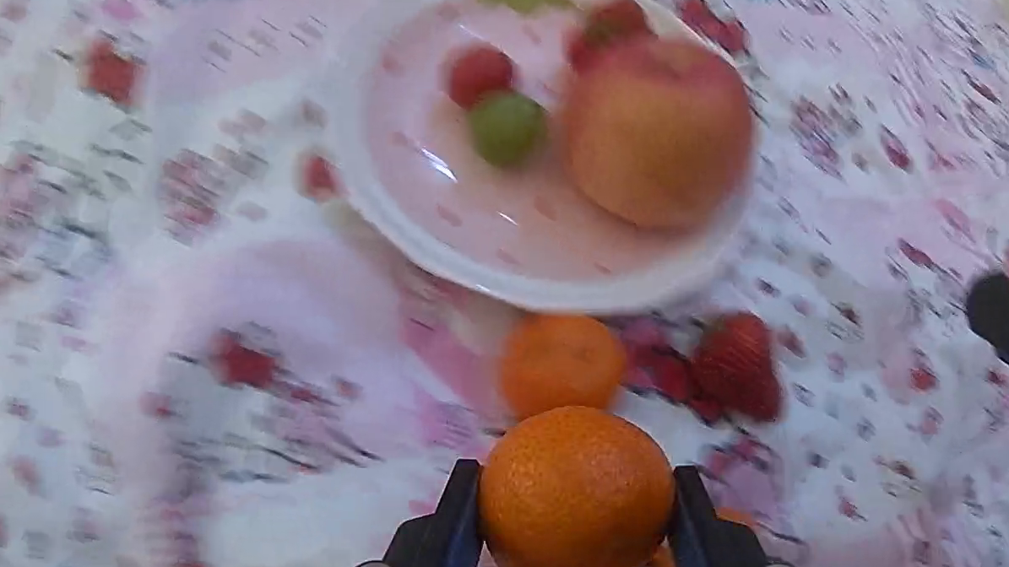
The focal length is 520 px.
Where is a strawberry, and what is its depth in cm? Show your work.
Location: (732, 359)
Edge pixels: (694, 378), (774, 362)
Apparent span = √((774 - 694)² + (378 - 362)²) = 82 px
Actual span ≈ 3.2 cm
Depth = focal length · actual span / apparent span = 520 · 3.2 / 82 = 20.3 cm
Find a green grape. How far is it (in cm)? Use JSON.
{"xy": [507, 122], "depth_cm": 19.4}
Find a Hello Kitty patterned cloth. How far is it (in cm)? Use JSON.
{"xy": [170, 381], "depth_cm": 13.5}
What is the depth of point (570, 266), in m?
0.206
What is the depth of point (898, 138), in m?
0.275
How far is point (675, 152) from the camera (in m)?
0.171
